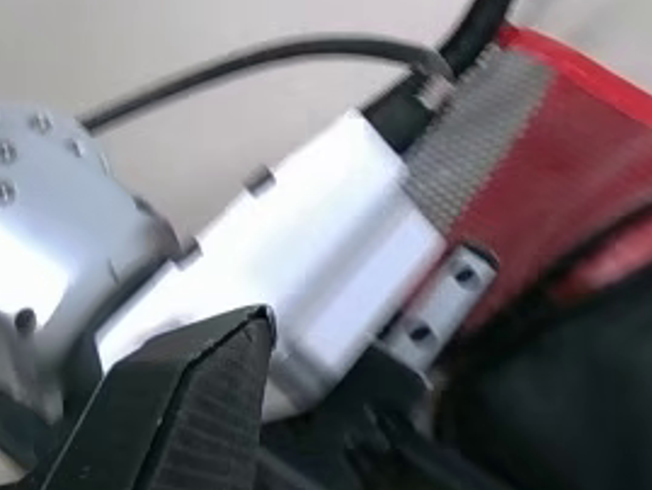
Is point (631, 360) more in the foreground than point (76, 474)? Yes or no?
No
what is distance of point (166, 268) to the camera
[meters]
0.218 metres
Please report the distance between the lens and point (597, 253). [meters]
0.268 metres
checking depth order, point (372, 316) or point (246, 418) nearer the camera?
Point (246, 418)
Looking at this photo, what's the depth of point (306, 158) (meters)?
0.209 metres
